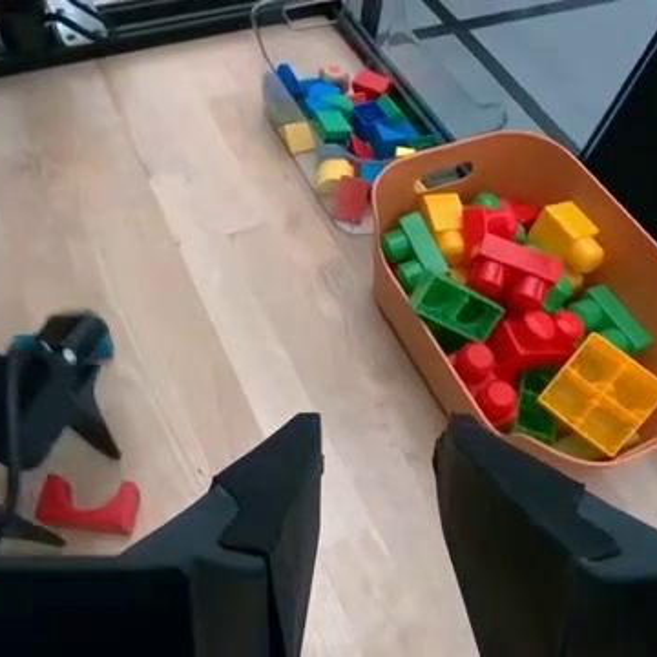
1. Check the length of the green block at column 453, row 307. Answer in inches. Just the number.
2.6
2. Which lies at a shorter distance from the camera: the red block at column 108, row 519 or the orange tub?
red block
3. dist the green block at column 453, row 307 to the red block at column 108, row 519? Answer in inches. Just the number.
11.2
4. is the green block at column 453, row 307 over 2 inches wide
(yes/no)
no
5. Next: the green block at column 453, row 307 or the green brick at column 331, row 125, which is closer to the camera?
green block
